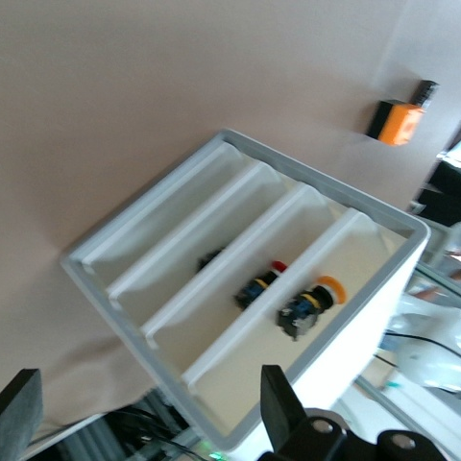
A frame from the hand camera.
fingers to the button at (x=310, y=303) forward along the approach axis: 24.6 centimeters
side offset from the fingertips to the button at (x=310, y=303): 15.8 centimeters right
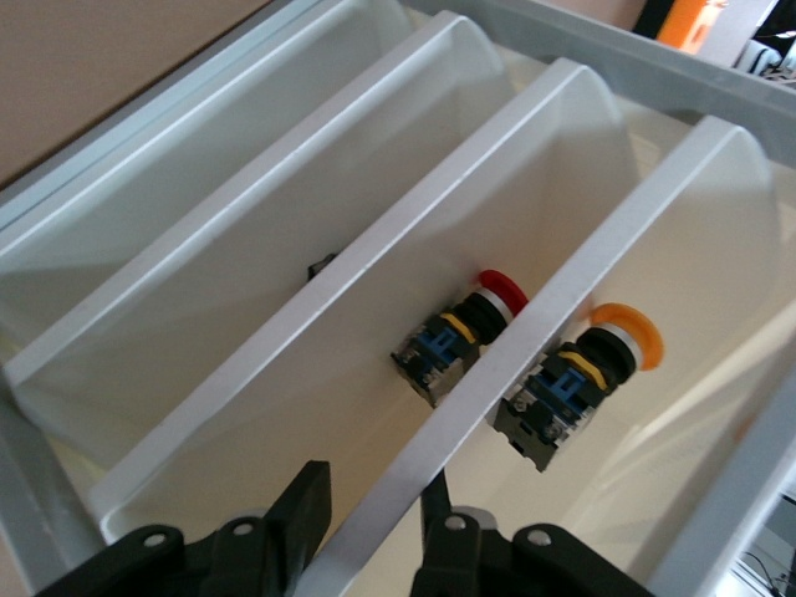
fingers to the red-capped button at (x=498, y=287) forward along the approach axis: 10.3 centimeters
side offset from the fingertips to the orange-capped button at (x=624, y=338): 11.0 centimeters right
